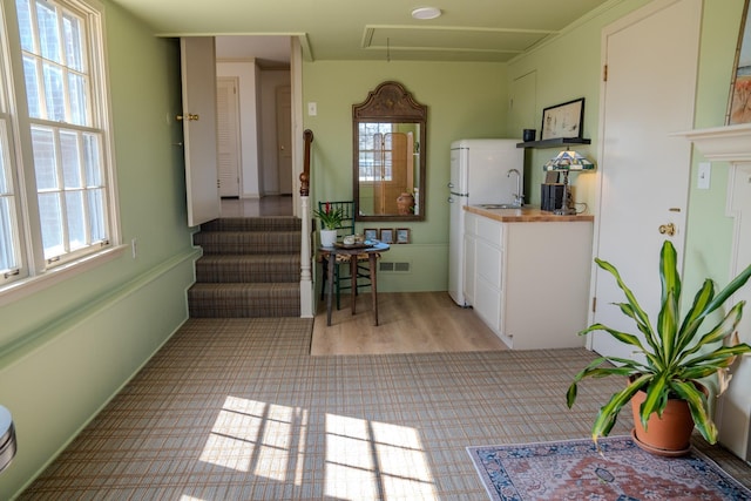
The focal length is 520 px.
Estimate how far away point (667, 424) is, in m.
2.260
